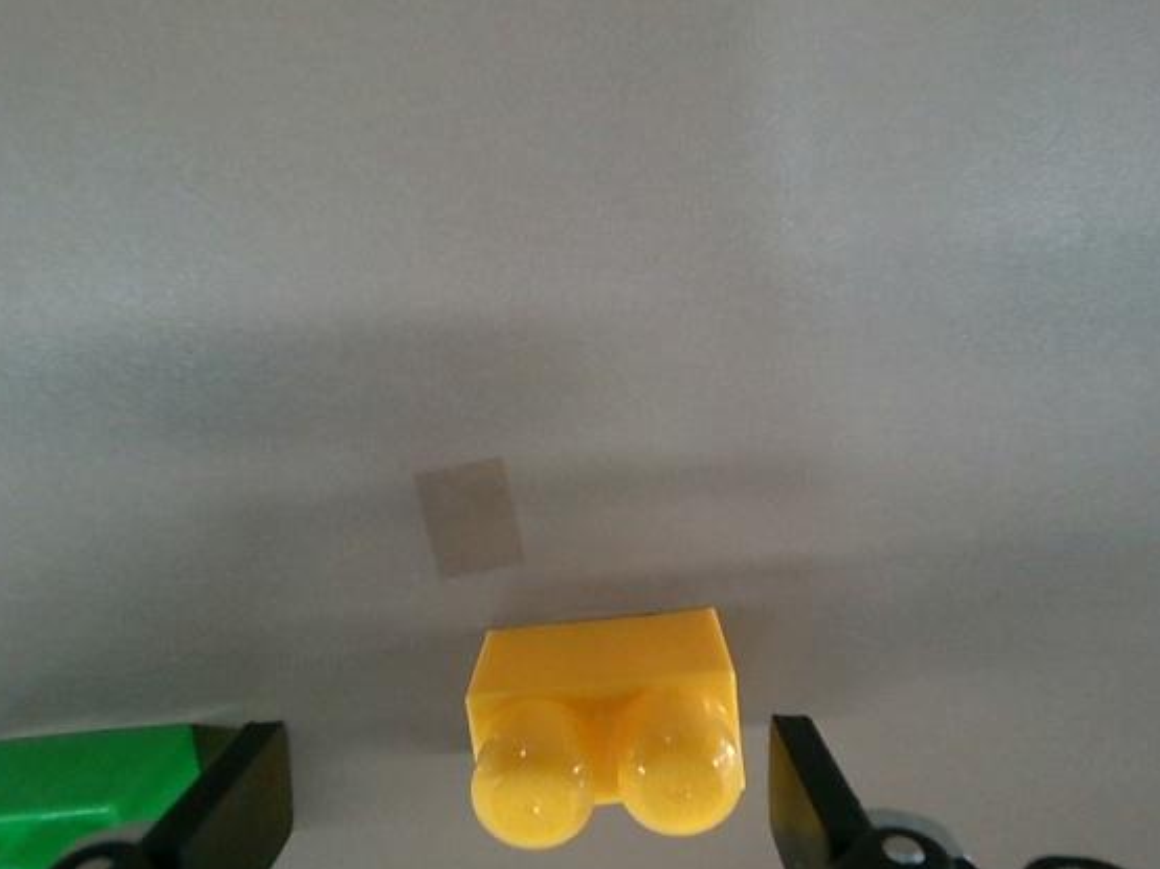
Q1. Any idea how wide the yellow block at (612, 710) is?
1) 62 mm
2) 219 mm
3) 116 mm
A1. 1) 62 mm

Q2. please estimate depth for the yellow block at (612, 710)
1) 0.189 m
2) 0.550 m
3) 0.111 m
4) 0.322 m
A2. 1) 0.189 m

